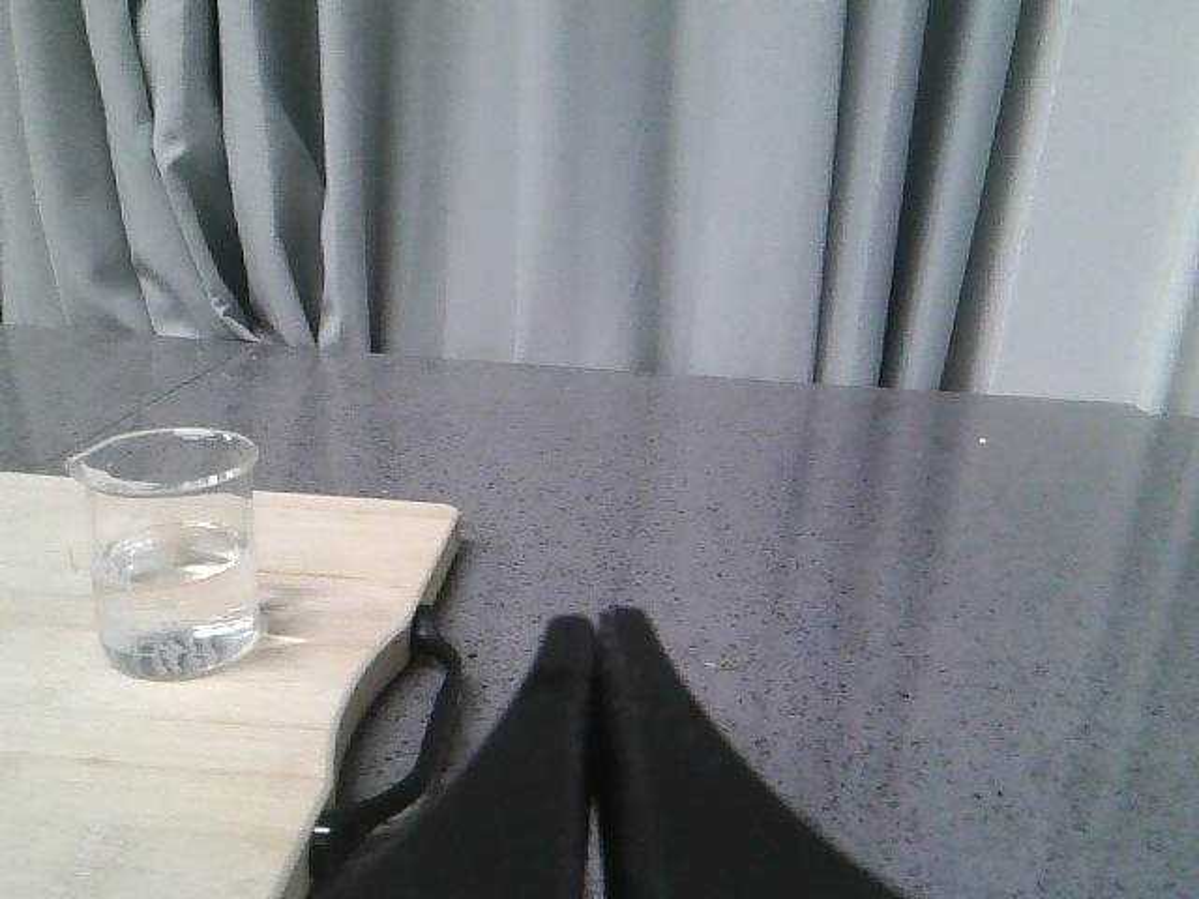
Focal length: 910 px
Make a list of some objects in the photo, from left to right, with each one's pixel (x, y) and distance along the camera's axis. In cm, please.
- light wooden board: [115, 785], 22.5 cm
- clear glass cup: [171, 510], 25.2 cm
- gray curtain: [988, 195], 67.9 cm

